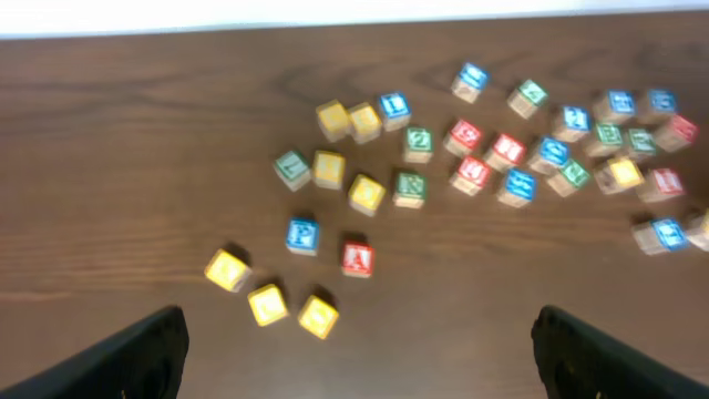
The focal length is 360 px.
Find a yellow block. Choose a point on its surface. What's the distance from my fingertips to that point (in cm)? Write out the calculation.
Where the fingertips would meet: pixel (353, 327), depth ≈ 9.5 cm
Yellow block: pixel (318, 316), depth ≈ 36.5 cm
Forward = object depth − fingertip depth = 36.5 − 9.5 = 27.0 cm
Right of the fingertips ≈ -3.8 cm
Down from the fingertips ≈ 8.5 cm
Total distance = √(forward² + right² + down²) = √(27.0² + (-3.8)² + 8.5²) = 28.6 cm
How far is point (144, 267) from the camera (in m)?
0.400
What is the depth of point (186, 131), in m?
0.456
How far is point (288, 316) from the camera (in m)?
0.391
